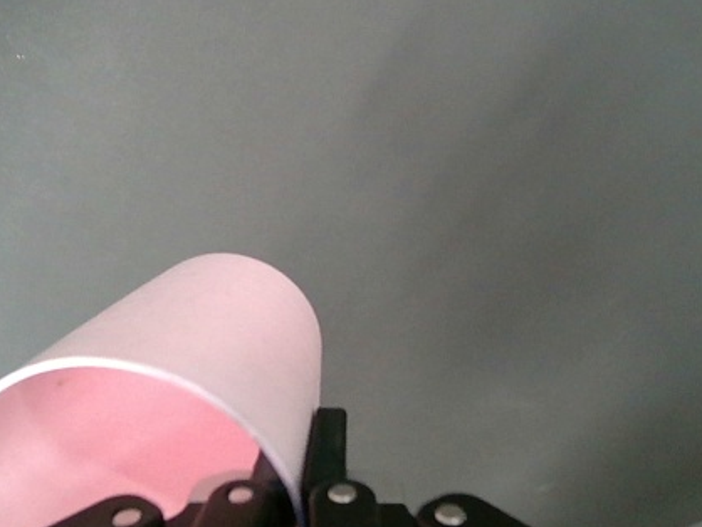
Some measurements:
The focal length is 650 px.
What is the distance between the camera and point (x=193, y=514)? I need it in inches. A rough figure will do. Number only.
5

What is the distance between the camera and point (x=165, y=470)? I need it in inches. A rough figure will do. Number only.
7

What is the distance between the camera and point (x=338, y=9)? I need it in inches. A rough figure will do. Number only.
20

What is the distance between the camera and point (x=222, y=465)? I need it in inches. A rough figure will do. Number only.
8

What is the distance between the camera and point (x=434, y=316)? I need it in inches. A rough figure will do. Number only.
27

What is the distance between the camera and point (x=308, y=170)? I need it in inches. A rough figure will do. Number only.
23

